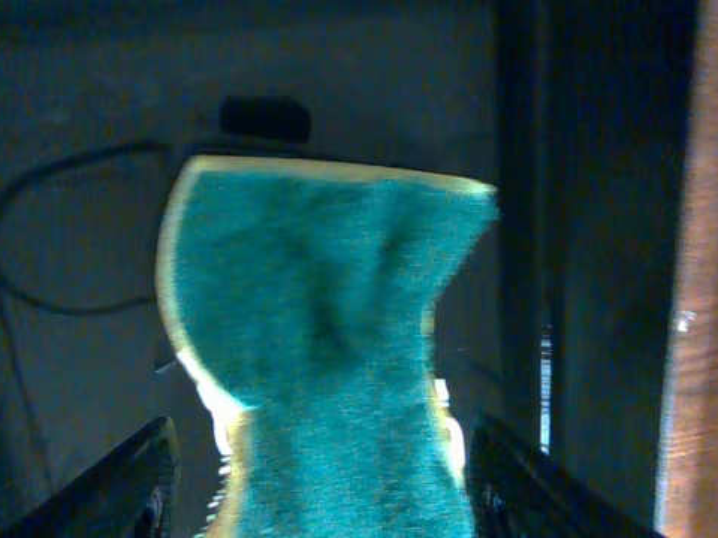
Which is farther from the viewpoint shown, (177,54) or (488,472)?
(177,54)

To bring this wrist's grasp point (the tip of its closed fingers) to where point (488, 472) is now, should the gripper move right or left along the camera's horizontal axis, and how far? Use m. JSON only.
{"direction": "right", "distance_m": 0.029}

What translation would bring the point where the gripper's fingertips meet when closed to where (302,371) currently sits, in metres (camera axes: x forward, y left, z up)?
(0.011, 0.005, 0.012)

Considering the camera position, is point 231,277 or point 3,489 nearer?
point 231,277

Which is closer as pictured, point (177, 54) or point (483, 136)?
point (177, 54)

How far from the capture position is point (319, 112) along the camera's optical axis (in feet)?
0.411

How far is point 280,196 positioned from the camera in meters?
0.096

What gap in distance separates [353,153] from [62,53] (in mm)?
74

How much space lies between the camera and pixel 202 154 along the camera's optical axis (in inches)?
4.80

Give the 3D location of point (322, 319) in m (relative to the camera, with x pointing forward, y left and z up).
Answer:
(0.103, 0.008, -0.011)

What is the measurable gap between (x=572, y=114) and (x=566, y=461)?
111 mm

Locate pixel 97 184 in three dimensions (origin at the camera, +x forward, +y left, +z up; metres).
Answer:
(0.119, 0.066, 0.021)

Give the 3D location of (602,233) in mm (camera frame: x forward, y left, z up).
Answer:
(150, -72, 10)

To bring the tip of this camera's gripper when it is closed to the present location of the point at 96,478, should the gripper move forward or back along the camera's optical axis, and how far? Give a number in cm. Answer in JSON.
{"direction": "back", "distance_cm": 2.8}

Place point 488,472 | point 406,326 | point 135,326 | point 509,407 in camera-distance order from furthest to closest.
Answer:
point 509,407 → point 135,326 → point 406,326 → point 488,472

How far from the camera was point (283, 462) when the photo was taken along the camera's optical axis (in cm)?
11.1

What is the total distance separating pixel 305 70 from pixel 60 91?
0.060m

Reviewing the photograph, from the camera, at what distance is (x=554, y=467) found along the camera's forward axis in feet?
0.238

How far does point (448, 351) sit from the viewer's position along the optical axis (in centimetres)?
14.9

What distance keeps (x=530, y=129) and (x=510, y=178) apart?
0.014 metres

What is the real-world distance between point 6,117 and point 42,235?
29 mm

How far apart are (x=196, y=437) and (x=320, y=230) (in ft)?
0.269

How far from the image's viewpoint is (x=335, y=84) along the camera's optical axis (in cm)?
12.4

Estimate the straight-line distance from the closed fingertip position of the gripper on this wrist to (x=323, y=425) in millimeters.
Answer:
15

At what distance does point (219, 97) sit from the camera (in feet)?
0.392

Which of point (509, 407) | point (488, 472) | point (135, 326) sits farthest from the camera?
point (509, 407)

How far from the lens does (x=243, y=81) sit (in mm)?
120
